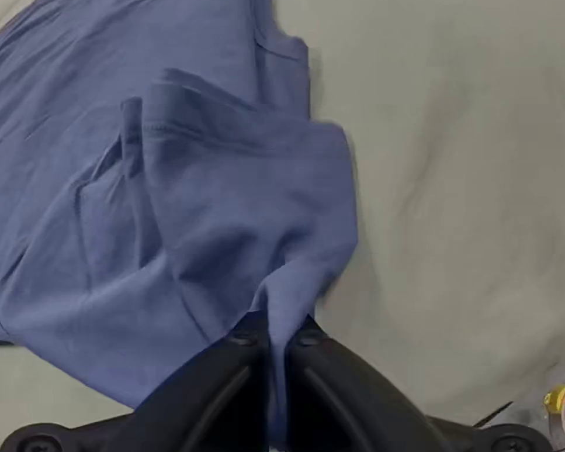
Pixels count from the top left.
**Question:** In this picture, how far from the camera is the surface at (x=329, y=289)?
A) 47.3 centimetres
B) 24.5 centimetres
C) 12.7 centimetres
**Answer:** C)

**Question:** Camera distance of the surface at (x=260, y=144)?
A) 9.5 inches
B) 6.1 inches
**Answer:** B)

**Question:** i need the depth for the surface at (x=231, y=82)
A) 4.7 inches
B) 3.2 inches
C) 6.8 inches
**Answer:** C)

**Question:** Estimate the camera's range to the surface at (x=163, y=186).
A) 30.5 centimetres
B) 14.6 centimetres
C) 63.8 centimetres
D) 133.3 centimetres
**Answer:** B)

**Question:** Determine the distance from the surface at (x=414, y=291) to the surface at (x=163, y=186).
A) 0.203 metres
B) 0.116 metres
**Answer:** B)

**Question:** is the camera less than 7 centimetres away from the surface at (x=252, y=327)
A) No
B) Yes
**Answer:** A)

